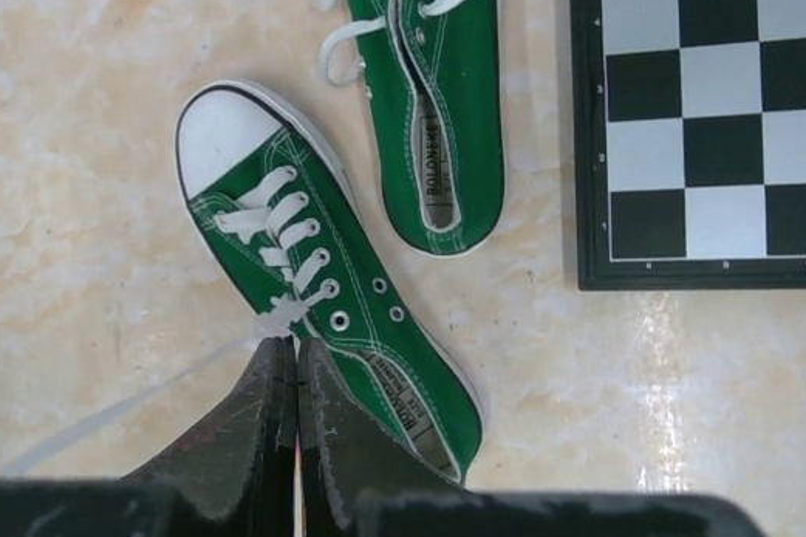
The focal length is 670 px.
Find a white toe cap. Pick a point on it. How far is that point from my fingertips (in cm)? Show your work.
Where the fingertips would meet: pixel (294, 347), depth ≈ 14.9 cm
White toe cap: pixel (228, 126), depth ≈ 37.6 cm
Forward = object depth − fingertip depth = 37.6 − 14.9 = 22.7 cm
Right of the fingertips ≈ -4.4 cm
Down from the fingertips ≈ -9.3 cm
Total distance = √(forward² + right² + down²) = √(22.7² + (-4.4)² + (-9.3)²) = 24.9 cm
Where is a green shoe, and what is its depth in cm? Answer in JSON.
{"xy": [265, 184], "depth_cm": 36.4}
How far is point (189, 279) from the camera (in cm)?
42.5
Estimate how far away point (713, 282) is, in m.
0.332
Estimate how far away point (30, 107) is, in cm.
45.8
